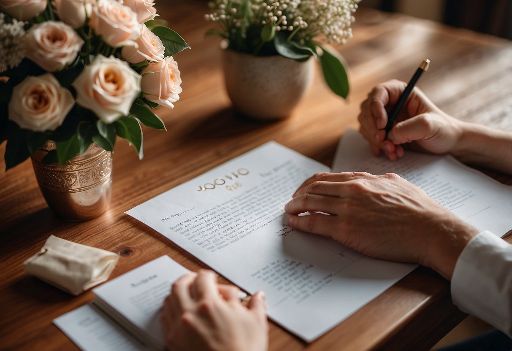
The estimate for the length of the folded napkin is 8.7 cm.
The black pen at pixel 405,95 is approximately 0.9 cm in width.
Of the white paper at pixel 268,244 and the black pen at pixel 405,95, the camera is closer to the white paper.
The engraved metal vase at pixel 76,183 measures 8.5 cm across.
